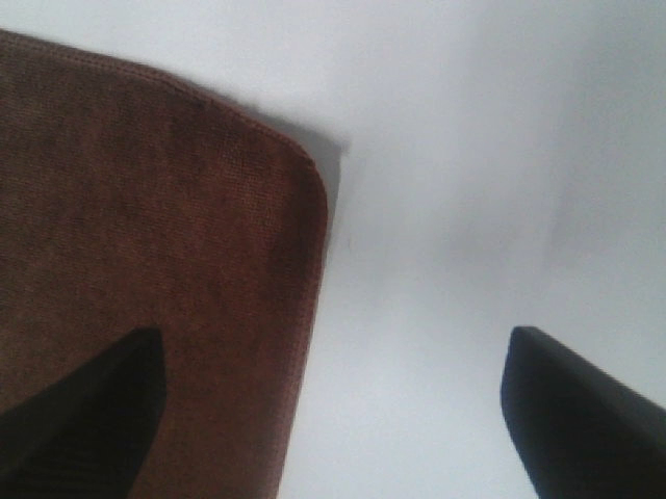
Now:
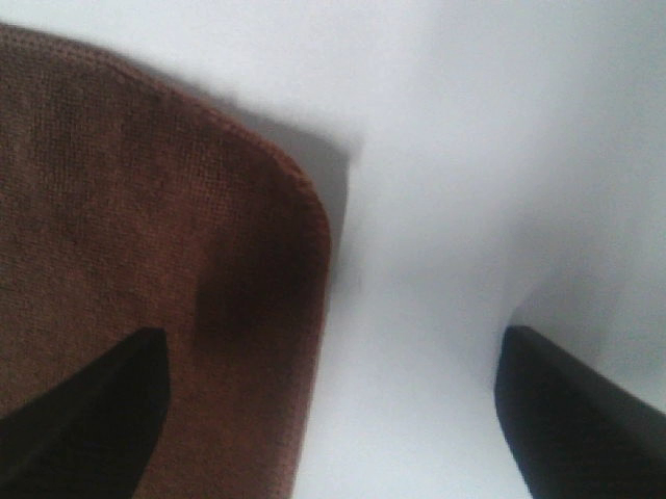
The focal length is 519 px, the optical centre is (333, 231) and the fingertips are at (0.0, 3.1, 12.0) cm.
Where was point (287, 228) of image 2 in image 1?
[296, 200]
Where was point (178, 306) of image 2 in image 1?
[207, 266]
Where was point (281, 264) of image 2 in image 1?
[291, 228]
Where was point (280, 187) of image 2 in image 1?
[290, 170]
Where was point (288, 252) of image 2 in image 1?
[296, 218]
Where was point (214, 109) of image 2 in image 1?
[242, 113]
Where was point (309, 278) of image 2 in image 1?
[310, 240]
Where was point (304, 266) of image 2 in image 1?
[306, 231]
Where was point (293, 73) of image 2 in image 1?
[302, 86]
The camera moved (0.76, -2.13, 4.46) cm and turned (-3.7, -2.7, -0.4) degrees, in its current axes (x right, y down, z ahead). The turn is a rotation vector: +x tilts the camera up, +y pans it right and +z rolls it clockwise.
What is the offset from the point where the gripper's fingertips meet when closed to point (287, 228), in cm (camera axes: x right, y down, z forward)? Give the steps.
Match in image 1: (296, 200)
Lens distortion: small
Corrected for the turn = (296, 200) rotated by (3.7, 2.7, 0.4) degrees = (321, 166)
Parallax in y = 166 - 228 = -62 px
Pixels from centre = 166 - 231 = -65 px
Depth = (focal length * move down - pixels from centre * move ahead) / parallax = (519 * (-2.13) - (-65) * 4.46) / (-62) = (-1105.47 - (-289.9)) / (-62) = -815.57 / (-62) = 13.2 cm
Right of the camera = (x - centre x) * depth / focal length = (287 - 333) * 13.2 / 519 = -1.2 cm
Down from the camera = (y - centre y) * depth / focal length = (228 - 231) * 13.2 / 519 = -0.1 cm
From the fingertips = (right, down, depth) - fingertips = (-1.2, -0.1, 13.2) - (0.0, 3.1, 12.0) = (-1.2, -3.2, 1.2) cm
Is that point where the fingertips would close? no
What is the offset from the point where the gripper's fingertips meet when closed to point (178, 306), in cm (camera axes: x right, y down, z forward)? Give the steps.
Match in image 1: (207, 266)
Lens distortion: small
Corrected for the turn = (207, 266) rotated by (3.7, 2.7, 0.4) degrees = (233, 231)
Parallax in y = 231 - 306 = -75 px
Pixels from centre = 231 - 231 = 0 px
Depth = (focal length * move down - pixels from centre * move ahead) / parallax = (519 * (-2.13) - 0 * 4.46) / (-75) = (-1105.47 - 0) / (-75) = -1105.47 / (-75) = 14.7 cm
Right of the camera = (x - centre x) * depth / focal length = (178 - 333) * 14.7 / 519 = -4.4 cm
Down from the camera = (y - centre y) * depth / focal length = (306 - 231) * 14.7 / 519 = 2.1 cm
From the fingertips = (right, down, depth) - fingertips = (-4.4, 2.1, 14.7) - (0.0, 3.1, 12.0) = (-4.4, -1.0, 2.7) cm
Is that point where the fingertips would close? no
